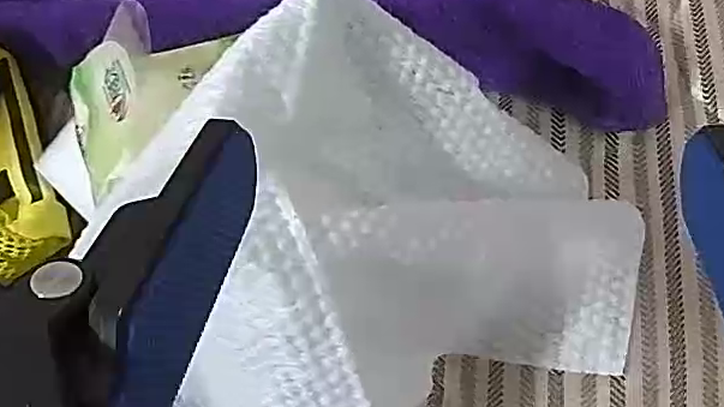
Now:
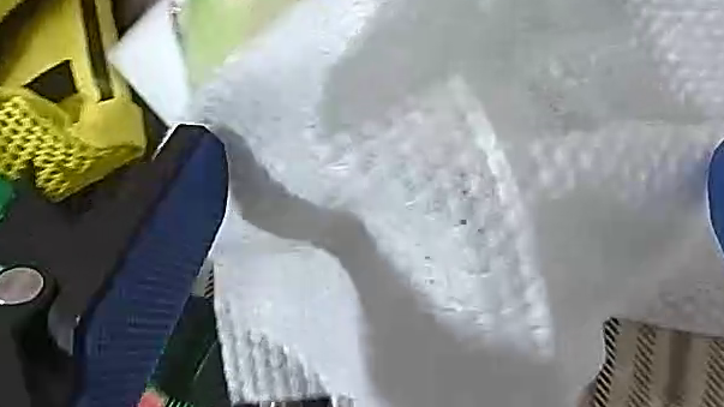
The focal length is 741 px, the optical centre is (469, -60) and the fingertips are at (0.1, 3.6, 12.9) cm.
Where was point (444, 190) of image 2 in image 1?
[258, 248]
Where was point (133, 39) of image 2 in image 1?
[53, 152]
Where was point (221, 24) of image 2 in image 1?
[110, 143]
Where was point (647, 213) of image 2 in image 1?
[424, 266]
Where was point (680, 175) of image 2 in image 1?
[452, 238]
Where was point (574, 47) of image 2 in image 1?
[361, 145]
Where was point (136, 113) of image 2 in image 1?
[60, 211]
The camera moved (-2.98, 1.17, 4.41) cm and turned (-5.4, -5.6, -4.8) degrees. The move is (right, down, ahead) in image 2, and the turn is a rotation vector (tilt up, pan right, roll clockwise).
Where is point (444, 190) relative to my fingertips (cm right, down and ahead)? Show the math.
Match in image 1: (258, 248)
Lens distortion: too large to triangulate
Depth ≈ 10.5 cm
Right of the camera ≈ -0.4 cm
Down from the camera ≈ 3.7 cm
Offset = (right, down, depth) − fingertips = (-0.4, 3.7, 10.5) − (0.1, 3.6, 12.9) = (-0.5, 0.1, -2.4) cm
Between the fingers? yes
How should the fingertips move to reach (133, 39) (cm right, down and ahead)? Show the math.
Match in image 1: (53, 152)
Lens distortion: too large to triangulate
Depth ≈ 17.3 cm
Right of the camera ≈ -8.5 cm
Down from the camera ≈ 2.5 cm
Offset = (right, down, depth) − fingertips = (-8.5, 2.5, 17.3) − (0.1, 3.6, 12.9) = (-8.6, -1.1, 4.4) cm
Between the fingers? no
